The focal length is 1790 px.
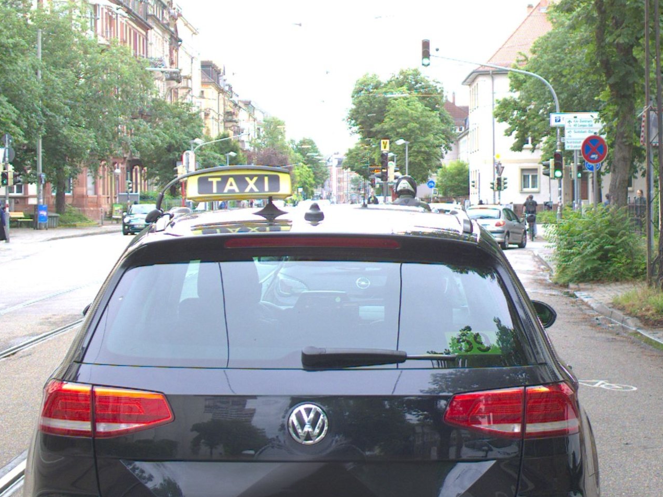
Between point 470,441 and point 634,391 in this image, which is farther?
point 634,391

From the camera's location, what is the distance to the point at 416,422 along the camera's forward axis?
4.84 metres

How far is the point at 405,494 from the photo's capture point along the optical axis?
4.94 metres

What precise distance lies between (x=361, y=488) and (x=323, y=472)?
0.11 metres

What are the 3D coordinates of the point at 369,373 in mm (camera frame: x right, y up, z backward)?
(104, -346, -4984)

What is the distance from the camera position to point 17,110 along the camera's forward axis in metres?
76.0

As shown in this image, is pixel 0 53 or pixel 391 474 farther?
pixel 0 53

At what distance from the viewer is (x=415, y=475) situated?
4.91 m

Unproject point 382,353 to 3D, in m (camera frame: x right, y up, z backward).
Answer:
(0.14, -0.29, -4.93)

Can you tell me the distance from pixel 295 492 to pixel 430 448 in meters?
0.39

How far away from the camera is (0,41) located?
77600 mm

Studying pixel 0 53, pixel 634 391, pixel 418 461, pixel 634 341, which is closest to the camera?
pixel 418 461

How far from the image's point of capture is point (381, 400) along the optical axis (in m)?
4.96

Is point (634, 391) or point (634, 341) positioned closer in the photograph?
point (634, 391)

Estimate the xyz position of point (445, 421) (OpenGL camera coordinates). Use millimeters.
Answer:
(310, -467, -4873)

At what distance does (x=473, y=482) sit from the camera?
487cm

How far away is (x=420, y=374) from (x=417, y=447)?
200 millimetres

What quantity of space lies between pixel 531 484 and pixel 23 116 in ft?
245

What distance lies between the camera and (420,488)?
4.88 meters

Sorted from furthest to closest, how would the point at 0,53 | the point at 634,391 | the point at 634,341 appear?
the point at 0,53 > the point at 634,341 > the point at 634,391

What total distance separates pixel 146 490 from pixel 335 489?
0.51m

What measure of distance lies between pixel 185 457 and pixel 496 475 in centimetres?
84

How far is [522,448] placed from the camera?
193 inches
